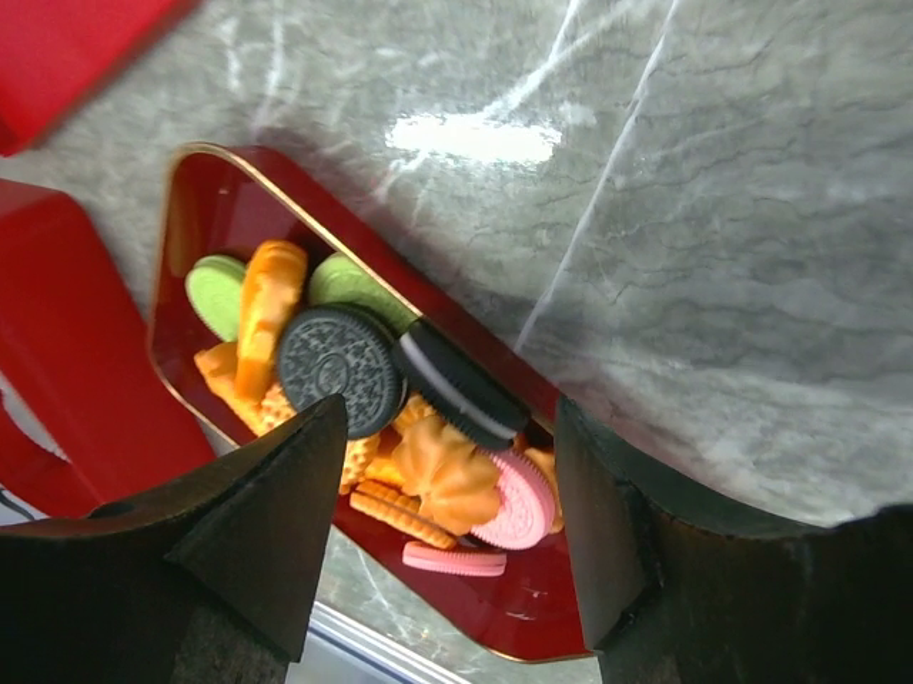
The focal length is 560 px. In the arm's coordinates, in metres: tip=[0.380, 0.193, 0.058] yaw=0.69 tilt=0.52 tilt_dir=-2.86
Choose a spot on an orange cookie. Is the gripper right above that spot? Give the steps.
Orange cookie: at (277, 270)
Going straight down, the gripper lands at: (454, 399)
Gap right in the image: about -0.070 m
Gap up in the image: about 0.014 m
Image right, in the arm's axes = (cos(yaw), sin(yaw)) = (cos(0.69), sin(0.69)) = (0.771, 0.637)
Image up, in the arm's axes = (-sin(yaw), cos(yaw)) = (-0.637, 0.771)
Move = gap right * image right + gap up * image up = -0.070 * (0.771, 0.637) + 0.014 * (-0.637, 0.771) = (-0.063, -0.034) m
Target = tip + move = (0.380, 0.193) + (-0.063, -0.034) = (0.317, 0.159) m
Distance to move = sqrt((-0.063)^2 + (-0.034)^2) = 0.072 m
Lined up (within 0.02 m)? 0.072 >= 0.02, so no
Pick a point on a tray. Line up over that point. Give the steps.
Tray: at (236, 198)
Going straight down, the gripper lands at: (454, 399)
Gap right in the image: about -0.105 m
Gap up in the image: about 0.024 m
Image right, in the arm's axes = (cos(yaw), sin(yaw)) = (cos(0.69), sin(0.69)) = (0.771, 0.637)
Image up, in the arm's axes = (-sin(yaw), cos(yaw)) = (-0.637, 0.771)
Move = gap right * image right + gap up * image up = -0.105 * (0.771, 0.637) + 0.024 * (-0.637, 0.771) = (-0.096, -0.048) m
Target = tip + move = (0.380, 0.193) + (-0.096, -0.048) = (0.284, 0.145) m
Distance to move = sqrt((-0.096)^2 + (-0.048)^2) = 0.107 m
Lined up to begin with (within 0.02 m)? 0.107 >= 0.02, so no
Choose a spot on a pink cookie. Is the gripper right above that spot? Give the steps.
Pink cookie: at (524, 519)
Going straight down, the gripper lands at: (454, 399)
Gap right in the image: about 0.020 m
Gap up in the image: about -0.056 m
Image right, in the arm's axes = (cos(yaw), sin(yaw)) = (cos(0.69), sin(0.69)) = (0.771, 0.637)
Image up, in the arm's axes = (-sin(yaw), cos(yaw)) = (-0.637, 0.771)
Move = gap right * image right + gap up * image up = 0.020 * (0.771, 0.637) + (-0.056) * (-0.637, 0.771) = (0.051, -0.030) m
Target = tip + move = (0.380, 0.193) + (0.051, -0.030) = (0.431, 0.163) m
Distance to move = sqrt(0.051^2 + (-0.030)^2) = 0.059 m
Lined up (within 0.02 m)? 0.059 >= 0.02, so no
